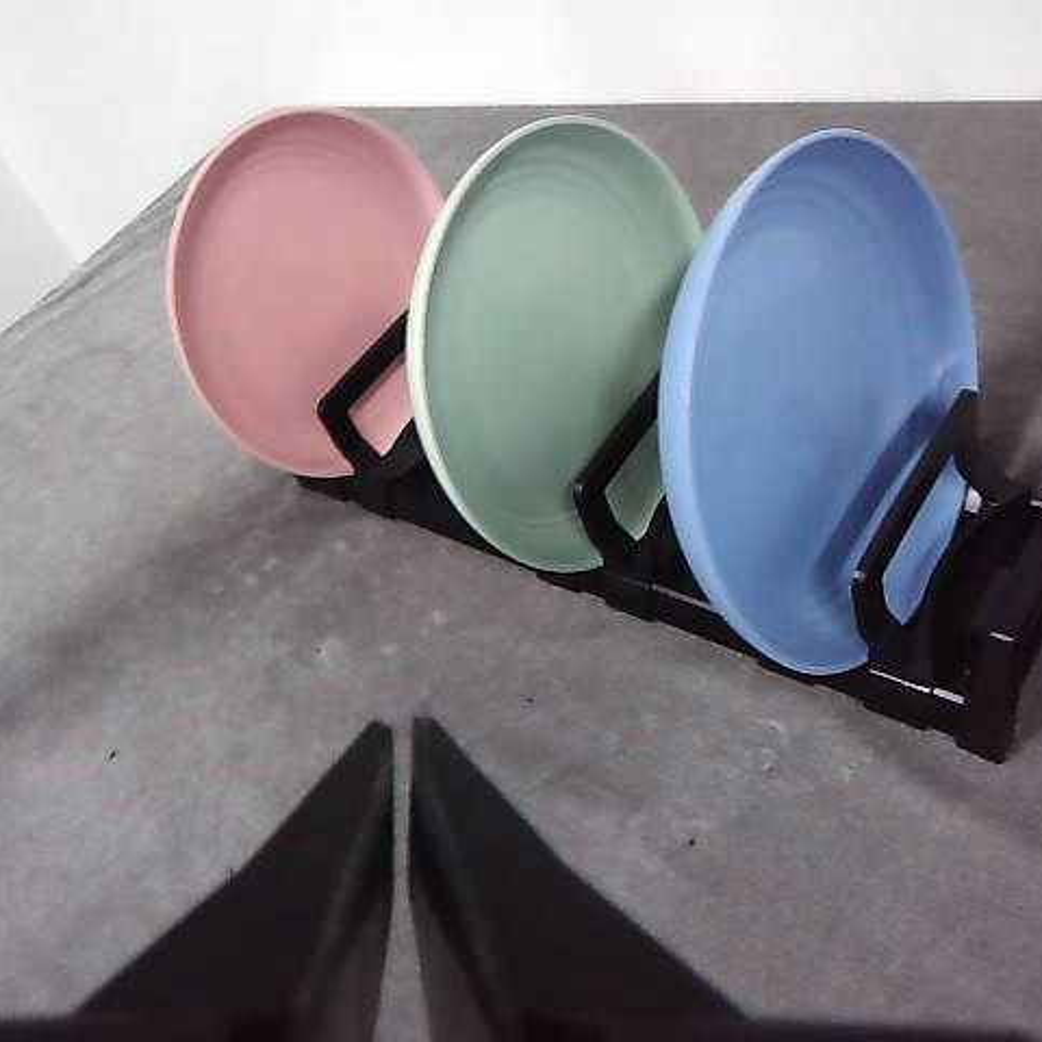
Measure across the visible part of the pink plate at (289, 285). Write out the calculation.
Real size ≈ 18.7 cm
Edge pixels: (232, 434), (342, 111)
Apparent size = √((342 − 232)² + (434 − 111)²) = 341 px
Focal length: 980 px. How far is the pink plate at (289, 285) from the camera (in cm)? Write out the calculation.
Distance from the camera = focal length × real size ÷ apparent size = 980 × 18.7 ÷ 341 = 53.7 cm
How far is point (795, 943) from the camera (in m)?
0.350
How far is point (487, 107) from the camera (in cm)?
87.9
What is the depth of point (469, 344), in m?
0.412
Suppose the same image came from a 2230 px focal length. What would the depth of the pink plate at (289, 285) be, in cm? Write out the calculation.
Distance from the camera = focal length × real size ÷ apparent size = 2230 × 18.7 ÷ 341 = 122.3 cm
